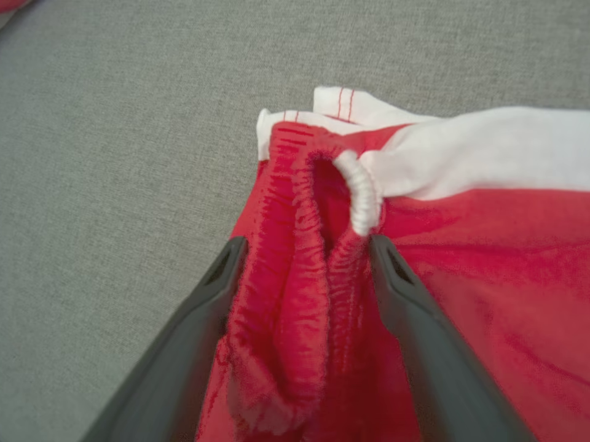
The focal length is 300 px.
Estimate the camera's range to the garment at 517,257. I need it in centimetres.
11.3 cm.
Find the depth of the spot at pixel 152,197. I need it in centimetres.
16.7 cm.
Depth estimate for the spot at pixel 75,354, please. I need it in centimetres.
16.8 cm.
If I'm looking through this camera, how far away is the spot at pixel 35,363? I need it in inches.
7.1 in.
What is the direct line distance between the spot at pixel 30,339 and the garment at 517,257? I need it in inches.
10.5 in.
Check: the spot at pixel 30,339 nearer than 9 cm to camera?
No.
